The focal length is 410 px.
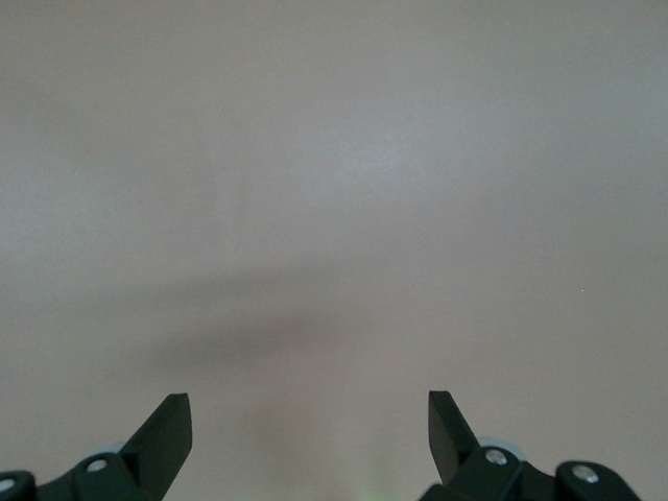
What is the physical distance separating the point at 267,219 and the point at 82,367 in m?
0.39

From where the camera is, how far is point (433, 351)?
2.179 feet

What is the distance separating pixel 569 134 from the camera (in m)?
0.62

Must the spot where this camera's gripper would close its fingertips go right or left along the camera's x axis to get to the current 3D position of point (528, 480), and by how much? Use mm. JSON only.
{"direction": "right", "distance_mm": 59}

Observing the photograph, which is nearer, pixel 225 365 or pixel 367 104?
pixel 367 104

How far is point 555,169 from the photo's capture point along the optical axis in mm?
630

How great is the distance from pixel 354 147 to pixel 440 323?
1.028 ft

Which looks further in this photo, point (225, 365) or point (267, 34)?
point (225, 365)

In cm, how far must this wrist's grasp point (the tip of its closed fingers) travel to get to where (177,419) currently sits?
5.1

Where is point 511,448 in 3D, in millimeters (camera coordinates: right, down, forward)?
(301, 337, 687)

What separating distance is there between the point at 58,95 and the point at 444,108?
0.58 m

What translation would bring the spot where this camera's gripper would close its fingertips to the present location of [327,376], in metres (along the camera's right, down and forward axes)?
(-0.005, 0.145, 0.503)

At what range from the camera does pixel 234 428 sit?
675mm

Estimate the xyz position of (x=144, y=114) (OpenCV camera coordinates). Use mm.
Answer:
(-292, -209, 609)

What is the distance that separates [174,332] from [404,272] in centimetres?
38.3

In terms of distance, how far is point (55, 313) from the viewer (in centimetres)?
64.3

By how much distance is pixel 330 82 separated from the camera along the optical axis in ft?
2.00

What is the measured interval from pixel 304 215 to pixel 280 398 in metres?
0.30

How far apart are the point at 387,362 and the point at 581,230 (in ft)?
1.24

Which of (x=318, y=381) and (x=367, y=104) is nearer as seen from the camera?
(x=367, y=104)

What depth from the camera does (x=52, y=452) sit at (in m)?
0.67

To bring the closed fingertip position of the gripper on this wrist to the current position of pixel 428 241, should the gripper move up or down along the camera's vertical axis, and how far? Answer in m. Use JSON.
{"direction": "up", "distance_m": 0.076}

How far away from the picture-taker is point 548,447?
2.262ft

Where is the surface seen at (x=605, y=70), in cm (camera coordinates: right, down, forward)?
(41.2, -27.8, 61.2)

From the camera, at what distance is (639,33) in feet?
1.99
